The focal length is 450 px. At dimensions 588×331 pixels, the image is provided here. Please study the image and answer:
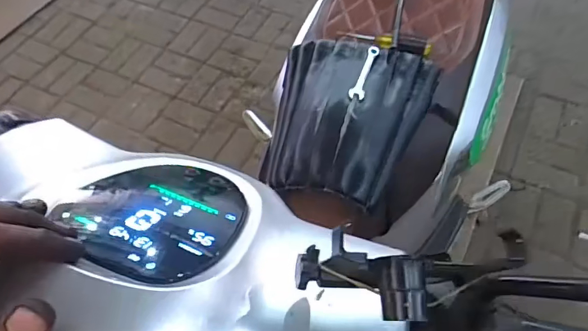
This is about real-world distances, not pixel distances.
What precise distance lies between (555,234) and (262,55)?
1.24 m

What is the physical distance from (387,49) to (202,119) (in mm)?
1043

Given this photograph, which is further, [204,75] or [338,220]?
[204,75]

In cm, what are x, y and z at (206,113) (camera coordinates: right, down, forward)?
(-32.9, -19.6, 167.9)

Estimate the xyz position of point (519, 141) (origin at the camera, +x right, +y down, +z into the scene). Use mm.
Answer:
(753, -81, 1503)

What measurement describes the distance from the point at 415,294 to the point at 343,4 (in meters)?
0.76

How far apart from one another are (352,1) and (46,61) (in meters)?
1.64

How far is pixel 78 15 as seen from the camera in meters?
2.16

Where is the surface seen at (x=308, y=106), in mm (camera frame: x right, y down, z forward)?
(24, -96, 733)

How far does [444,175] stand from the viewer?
0.83 meters

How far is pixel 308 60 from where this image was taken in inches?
31.87

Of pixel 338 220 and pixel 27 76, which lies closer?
pixel 338 220

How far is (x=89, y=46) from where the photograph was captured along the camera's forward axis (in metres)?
2.01

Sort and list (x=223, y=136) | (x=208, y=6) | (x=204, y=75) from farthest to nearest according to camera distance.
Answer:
(x=208, y=6) > (x=204, y=75) > (x=223, y=136)

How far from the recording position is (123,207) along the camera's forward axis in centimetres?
30.3

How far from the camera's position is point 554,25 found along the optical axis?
1.88m

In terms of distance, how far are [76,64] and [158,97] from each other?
0.48 m

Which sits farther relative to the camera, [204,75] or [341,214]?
[204,75]

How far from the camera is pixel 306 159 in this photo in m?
0.70

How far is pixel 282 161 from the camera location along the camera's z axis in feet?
2.41

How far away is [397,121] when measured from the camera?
707 millimetres

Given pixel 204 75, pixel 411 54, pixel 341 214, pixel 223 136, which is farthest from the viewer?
pixel 204 75

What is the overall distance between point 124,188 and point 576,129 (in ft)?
5.42
